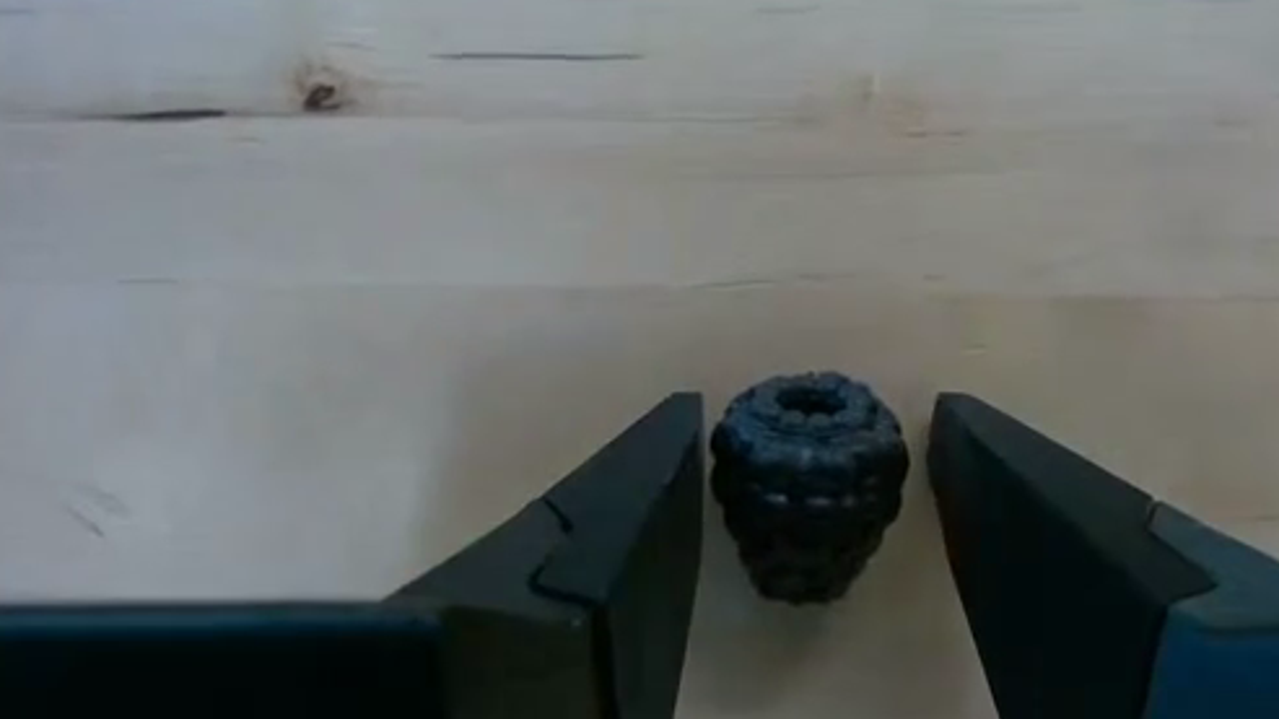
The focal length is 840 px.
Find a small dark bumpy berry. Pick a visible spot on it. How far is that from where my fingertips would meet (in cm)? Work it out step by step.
Where the fingertips would meet: pixel (837, 437), depth ≈ 11.0 cm
Small dark bumpy berry: pixel (808, 484), depth ≈ 9.2 cm
Ahead = object depth - fingertip depth = 9.2 - 11.0 = -1.8 cm
Right of the fingertips ≈ -0.5 cm
Down from the fingertips ≈ 0.2 cm
Distance = √(ahead² + right² + down²) = √((-1.8)² + (-0.5)² + 0.2²) = 1.9 cm
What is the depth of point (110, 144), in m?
0.119
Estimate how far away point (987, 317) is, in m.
0.114
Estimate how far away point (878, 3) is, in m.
0.118
